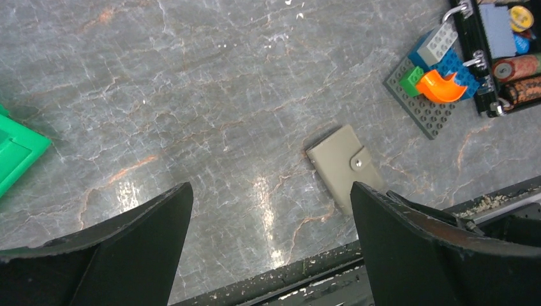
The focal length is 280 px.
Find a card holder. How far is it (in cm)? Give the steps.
Position in the image: (340, 157)
Edge pixels: (325, 183), (371, 156)
Size in the image = sqrt((371 - 325)^2 + (183 - 156)^2) = 53 px
Real size: about 7.7 cm
Depth = focal length * real size / size in the image = 280 * 7.7 / 53 = 40.7 cm
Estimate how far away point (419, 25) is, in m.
0.469
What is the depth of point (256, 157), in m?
0.351
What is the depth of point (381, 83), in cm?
43.0
